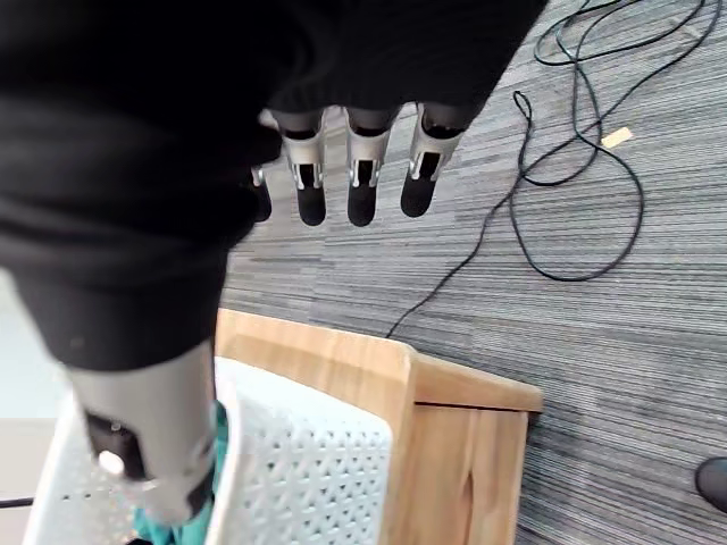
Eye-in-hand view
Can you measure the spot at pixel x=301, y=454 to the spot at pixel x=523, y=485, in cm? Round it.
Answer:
about 57 centimetres
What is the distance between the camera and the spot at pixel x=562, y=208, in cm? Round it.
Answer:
about 69 centimetres
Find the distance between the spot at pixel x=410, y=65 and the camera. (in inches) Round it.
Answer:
about 3 inches
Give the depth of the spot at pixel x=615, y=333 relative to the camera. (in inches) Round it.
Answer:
about 23 inches
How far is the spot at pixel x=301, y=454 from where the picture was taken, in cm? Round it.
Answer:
about 19 centimetres
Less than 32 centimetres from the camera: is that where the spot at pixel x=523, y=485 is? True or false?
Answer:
false
